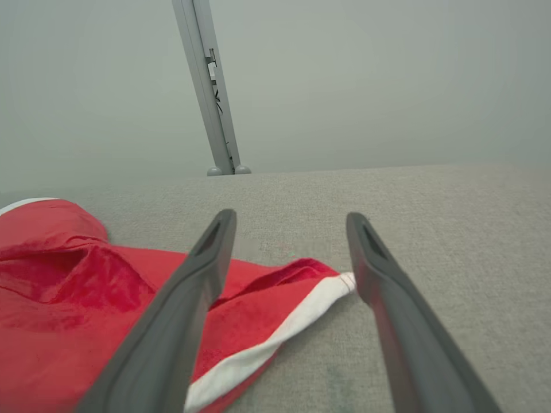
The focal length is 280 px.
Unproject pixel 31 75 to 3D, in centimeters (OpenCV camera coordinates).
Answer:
(-52.5, -28.2, 60.7)

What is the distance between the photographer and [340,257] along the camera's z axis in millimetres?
225

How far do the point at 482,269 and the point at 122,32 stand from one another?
68.2 cm

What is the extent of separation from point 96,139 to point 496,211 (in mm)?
782

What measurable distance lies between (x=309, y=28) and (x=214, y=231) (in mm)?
532

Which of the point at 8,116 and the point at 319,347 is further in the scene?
the point at 8,116

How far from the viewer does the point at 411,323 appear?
64mm

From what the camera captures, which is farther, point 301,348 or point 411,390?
point 301,348

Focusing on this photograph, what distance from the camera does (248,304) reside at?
0.178 meters

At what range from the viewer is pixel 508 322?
166mm

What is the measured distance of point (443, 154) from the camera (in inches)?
23.69

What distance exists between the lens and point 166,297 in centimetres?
7.2

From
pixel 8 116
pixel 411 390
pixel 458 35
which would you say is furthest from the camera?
pixel 8 116

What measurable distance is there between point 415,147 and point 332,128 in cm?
19.2

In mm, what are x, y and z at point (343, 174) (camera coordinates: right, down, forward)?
(88, -43, 361)

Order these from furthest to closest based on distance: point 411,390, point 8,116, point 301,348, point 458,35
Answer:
point 8,116 > point 458,35 > point 301,348 > point 411,390

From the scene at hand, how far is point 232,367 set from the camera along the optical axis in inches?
5.89

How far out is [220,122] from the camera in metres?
0.637

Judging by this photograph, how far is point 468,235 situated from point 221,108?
1.747 feet

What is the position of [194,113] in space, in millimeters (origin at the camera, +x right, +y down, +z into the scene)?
(-176, -204, 620)

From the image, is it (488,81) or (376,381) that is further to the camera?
(488,81)

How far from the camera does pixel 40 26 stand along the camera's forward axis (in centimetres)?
54.7

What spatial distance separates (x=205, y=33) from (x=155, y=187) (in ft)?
1.106
